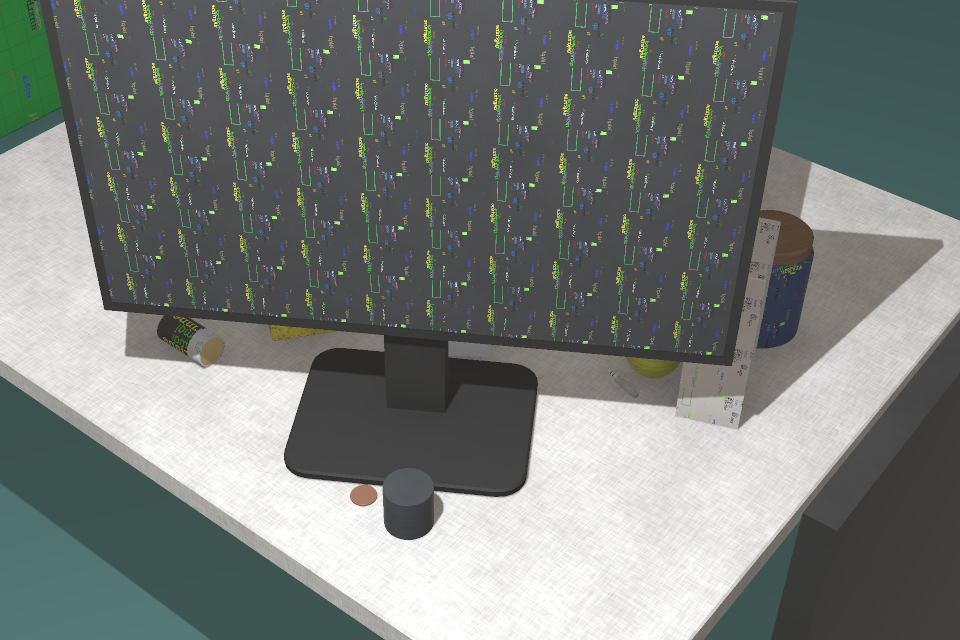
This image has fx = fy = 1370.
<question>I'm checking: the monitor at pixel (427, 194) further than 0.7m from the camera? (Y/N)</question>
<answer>Y.</answer>
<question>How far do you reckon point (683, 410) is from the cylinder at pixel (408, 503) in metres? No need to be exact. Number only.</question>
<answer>0.3</answer>
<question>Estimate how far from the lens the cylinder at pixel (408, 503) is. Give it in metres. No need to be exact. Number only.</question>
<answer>1.1</answer>
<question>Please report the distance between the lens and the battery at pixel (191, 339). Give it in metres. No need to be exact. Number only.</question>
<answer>1.3</answer>
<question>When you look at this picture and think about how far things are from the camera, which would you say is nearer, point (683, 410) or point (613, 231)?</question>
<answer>point (613, 231)</answer>
